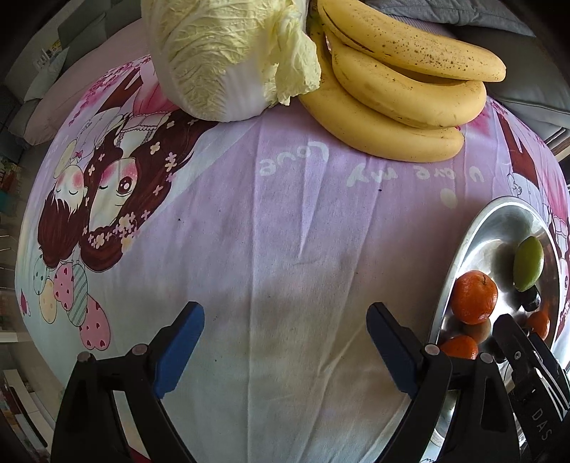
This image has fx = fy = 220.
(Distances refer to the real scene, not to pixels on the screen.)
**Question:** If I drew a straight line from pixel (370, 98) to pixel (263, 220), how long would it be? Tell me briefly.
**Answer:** Estimated: 11.5 cm.

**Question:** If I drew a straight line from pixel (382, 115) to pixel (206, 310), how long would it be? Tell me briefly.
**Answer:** Estimated: 19.6 cm.

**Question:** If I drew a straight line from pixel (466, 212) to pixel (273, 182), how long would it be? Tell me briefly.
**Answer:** Estimated: 16.6 cm.

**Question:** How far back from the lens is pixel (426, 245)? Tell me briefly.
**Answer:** About 13.9 cm.

